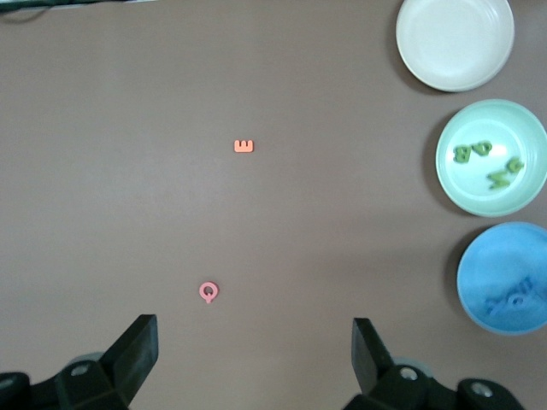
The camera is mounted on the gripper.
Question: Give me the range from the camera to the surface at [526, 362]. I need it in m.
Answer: The depth of the surface at [526, 362] is 0.609 metres.

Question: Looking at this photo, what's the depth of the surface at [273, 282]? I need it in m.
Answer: The camera is separated from the surface at [273, 282] by 0.607 metres.

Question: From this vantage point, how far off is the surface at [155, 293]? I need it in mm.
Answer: The camera is separated from the surface at [155, 293] by 610 millimetres.

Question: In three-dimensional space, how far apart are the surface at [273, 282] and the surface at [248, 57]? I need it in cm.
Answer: The distance separating the surface at [273, 282] and the surface at [248, 57] is roughly 40.6 centimetres.

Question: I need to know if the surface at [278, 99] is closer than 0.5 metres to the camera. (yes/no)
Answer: no

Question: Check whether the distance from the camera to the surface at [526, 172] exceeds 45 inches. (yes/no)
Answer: no

